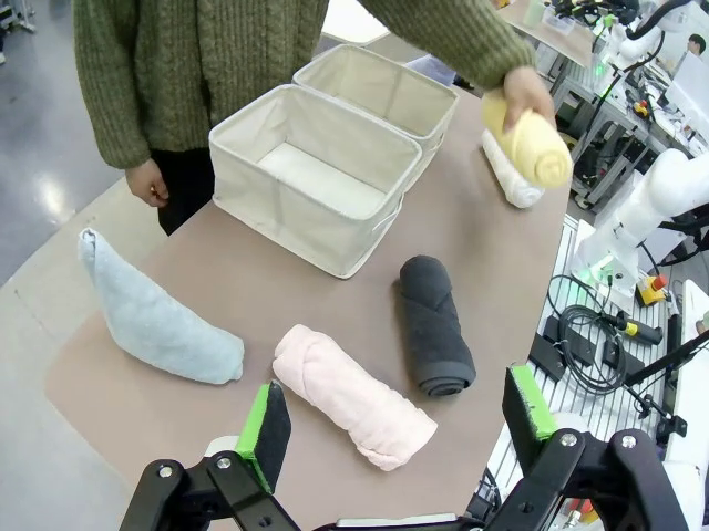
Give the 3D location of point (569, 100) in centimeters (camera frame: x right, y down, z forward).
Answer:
(183.3, -143.4, 282.9)

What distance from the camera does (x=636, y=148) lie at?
1935mm

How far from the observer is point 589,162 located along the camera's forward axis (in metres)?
2.502

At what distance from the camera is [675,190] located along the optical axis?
648 millimetres

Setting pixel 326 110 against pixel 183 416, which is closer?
pixel 183 416

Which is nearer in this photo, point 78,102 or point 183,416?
point 183,416

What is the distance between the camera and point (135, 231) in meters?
1.572

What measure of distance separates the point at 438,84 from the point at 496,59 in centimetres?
29.8

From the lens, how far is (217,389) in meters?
0.496

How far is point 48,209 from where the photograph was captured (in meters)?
1.534

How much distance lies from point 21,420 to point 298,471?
1314 mm

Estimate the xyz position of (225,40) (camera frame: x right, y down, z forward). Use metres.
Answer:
(-0.199, -0.362, 0.540)

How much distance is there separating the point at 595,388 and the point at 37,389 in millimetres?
1753

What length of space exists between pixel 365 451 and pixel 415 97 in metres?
0.695

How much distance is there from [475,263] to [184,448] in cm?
55.6

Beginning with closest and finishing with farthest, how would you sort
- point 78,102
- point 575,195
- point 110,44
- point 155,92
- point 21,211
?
point 110,44 < point 155,92 < point 21,211 < point 78,102 < point 575,195

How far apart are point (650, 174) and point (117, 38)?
1.064 m

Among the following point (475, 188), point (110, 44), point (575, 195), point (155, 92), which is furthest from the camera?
point (575, 195)

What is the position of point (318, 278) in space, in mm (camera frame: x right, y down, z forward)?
(-51, 12, 618)

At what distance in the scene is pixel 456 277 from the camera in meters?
0.674

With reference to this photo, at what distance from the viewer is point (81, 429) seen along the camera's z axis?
418 mm

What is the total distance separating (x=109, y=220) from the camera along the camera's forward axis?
1.574m

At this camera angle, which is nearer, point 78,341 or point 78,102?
point 78,341
